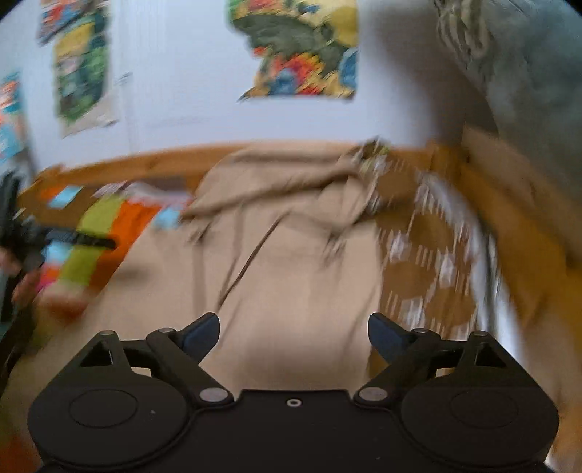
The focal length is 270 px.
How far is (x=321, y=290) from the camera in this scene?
1.084 feet

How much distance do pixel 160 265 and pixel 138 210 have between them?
20.1cm

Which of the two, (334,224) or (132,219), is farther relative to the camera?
(132,219)

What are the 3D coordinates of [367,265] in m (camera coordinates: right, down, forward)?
(0.091, 0.021, 0.332)

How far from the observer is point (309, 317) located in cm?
31.2

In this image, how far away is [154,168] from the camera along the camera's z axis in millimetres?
534

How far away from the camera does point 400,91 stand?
1.478 ft

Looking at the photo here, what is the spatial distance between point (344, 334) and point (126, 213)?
0.50 metres

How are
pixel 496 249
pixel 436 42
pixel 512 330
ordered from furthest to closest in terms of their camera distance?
pixel 436 42 → pixel 496 249 → pixel 512 330

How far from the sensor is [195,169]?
528mm

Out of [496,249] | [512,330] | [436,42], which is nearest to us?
[512,330]

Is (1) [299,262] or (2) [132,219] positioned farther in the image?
(2) [132,219]

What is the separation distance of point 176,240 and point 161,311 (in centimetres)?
16.7

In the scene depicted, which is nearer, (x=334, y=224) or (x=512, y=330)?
(x=512, y=330)

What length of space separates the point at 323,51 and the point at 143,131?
1.521ft

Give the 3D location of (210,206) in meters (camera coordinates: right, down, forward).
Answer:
(-0.136, -0.069, 0.421)

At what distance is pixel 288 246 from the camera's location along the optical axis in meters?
0.38

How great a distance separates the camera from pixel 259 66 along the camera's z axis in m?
0.46

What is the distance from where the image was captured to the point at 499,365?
61 mm

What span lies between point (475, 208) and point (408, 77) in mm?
291

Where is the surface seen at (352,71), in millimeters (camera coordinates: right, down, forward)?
(114, -349, 445)

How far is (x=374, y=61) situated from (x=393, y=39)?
6.6cm

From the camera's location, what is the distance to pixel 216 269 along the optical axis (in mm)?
386
